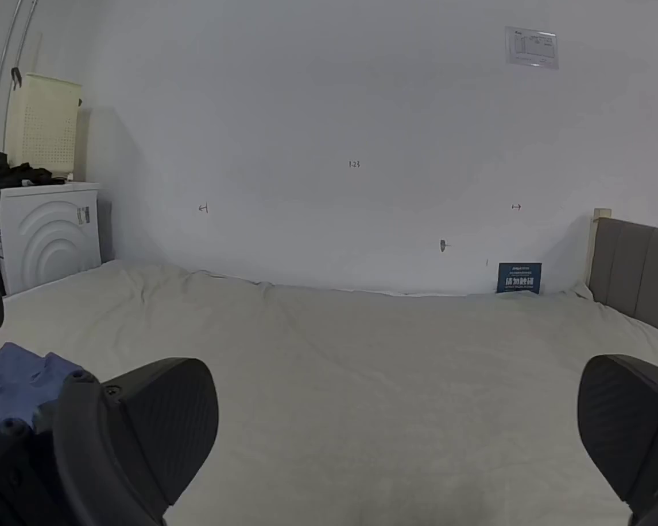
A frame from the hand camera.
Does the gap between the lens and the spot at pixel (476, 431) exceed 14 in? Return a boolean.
True

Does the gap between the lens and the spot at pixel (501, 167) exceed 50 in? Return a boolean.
False

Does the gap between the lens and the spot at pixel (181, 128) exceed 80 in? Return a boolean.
False

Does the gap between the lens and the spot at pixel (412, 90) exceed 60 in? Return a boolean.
False

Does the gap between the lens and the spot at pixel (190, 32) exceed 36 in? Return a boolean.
True

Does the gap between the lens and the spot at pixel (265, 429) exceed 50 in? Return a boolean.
False

